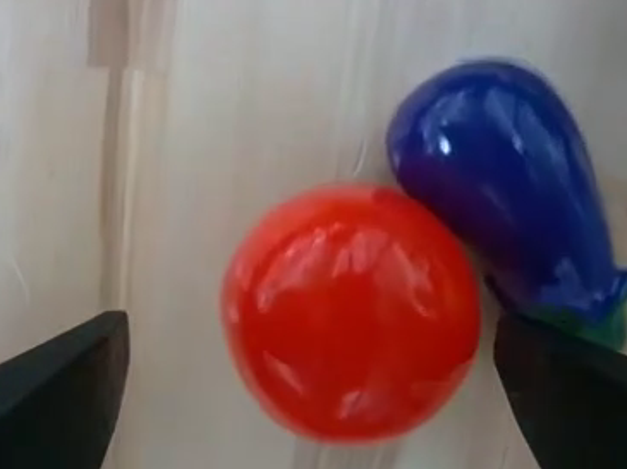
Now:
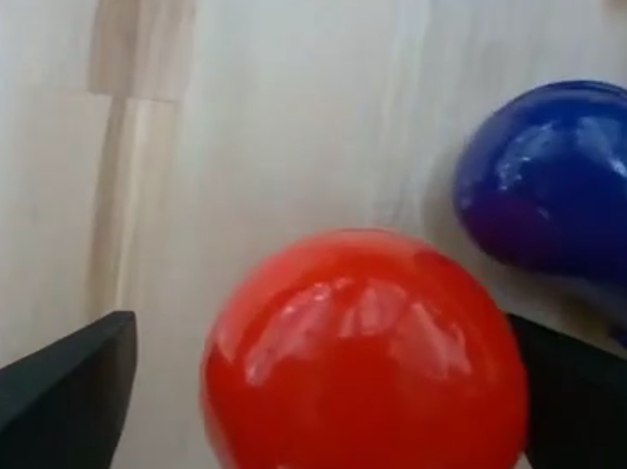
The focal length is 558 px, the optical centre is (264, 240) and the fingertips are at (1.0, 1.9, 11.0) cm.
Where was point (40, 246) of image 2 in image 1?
[57, 201]
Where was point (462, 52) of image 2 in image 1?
[410, 19]
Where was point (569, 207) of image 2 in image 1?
[474, 167]
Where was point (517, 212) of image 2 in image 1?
[436, 168]
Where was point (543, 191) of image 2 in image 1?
[456, 152]
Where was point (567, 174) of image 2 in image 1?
[474, 137]
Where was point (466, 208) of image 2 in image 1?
[397, 165]
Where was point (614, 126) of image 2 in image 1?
[510, 98]
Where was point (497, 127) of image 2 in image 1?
[424, 93]
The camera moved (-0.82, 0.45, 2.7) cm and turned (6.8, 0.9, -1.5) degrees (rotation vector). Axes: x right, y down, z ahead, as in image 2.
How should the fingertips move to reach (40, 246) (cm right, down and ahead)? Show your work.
In image 1: (57, 201)
Lens distortion: small, but the parallax is too slight for a reliable depth
Depth ≈ 14.3 cm
Right of the camera = (x - centre x) * depth / focal length = (40 - 264) * 14.3 / 558 = -5.7 cm
Down from the camera = (y - centre y) * depth / focal length = (246 - 240) * 14.3 / 558 = 0.2 cm
From the fingertips = (right, down, depth) - fingertips = (-5.7, 0.2, 14.3) - (1.0, 1.9, 11.0) = (-6.7, -1.7, 3.3) cm
Between the fingers? no
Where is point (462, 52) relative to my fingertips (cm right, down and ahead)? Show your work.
In image 1: (410, 19)
Lens distortion: small
Corrected for the turn = (410, 19) rotated by (-6.8, -0.9, 1.5) degrees = (400, 97)
Disparity in x = 400 - 462 = -62 px
Pixels from centre = 400 - 264 = 136 px
Depth = (focal length * move right - pixels from centre * move ahead) / disparity = (558 * (-0.82) - 136 * 2.7) / (-62) = (-457.56 - 367.2) / (-62) = -824.76 / (-62) = 13.3 cm
Right of the camera = (x - centre x) * depth / focal length = (462 - 264) * 13.3 / 558 = 4.7 cm
Down from the camera = (y - centre y) * depth / focal length = (52 - 240) * 13.3 / 558 = -4.5 cm
From the fingertips = (right, down, depth) - fingertips = (4.7, -4.5, 13.3) - (1.0, 1.9, 11.0) = (3.7, -6.4, 2.3) cm
Between the fingers? no
